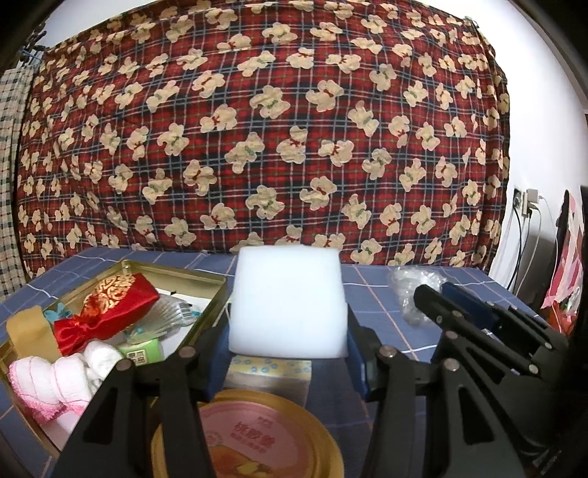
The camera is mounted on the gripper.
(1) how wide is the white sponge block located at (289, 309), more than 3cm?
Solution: yes
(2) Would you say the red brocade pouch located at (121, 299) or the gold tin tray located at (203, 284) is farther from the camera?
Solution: the gold tin tray
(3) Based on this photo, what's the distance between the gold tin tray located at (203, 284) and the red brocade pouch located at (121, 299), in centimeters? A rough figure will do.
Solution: 16cm
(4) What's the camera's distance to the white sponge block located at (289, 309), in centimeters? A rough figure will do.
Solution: 10cm
